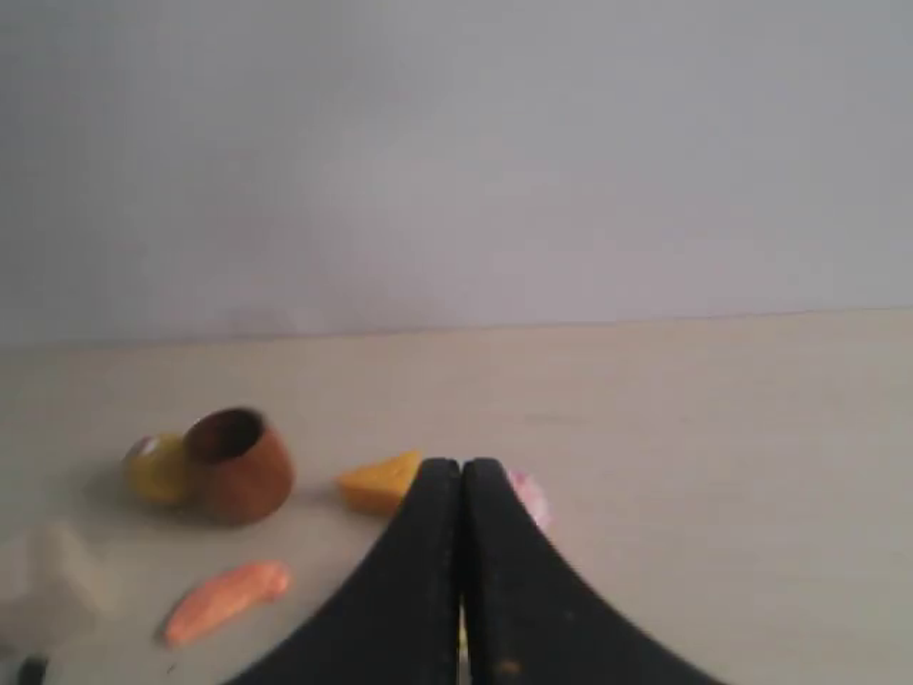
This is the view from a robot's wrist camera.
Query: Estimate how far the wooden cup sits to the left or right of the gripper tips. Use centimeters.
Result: Left 15 centimeters
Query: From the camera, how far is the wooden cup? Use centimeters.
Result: Around 52 centimeters
